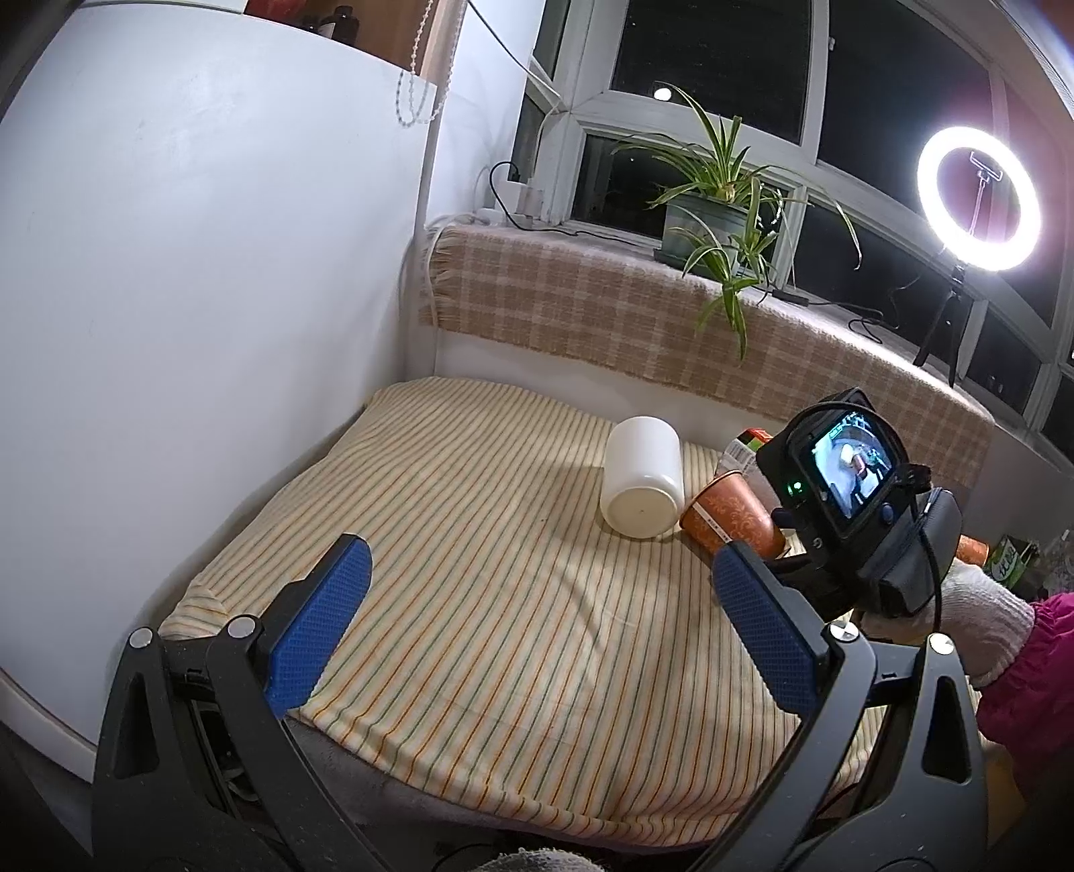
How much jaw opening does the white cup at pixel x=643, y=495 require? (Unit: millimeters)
68 millimeters, roughly.
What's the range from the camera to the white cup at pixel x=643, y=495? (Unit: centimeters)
Approximately 32.3 centimeters.
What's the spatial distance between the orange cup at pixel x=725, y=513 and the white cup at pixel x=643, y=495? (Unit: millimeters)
The distance is about 71 millimeters.
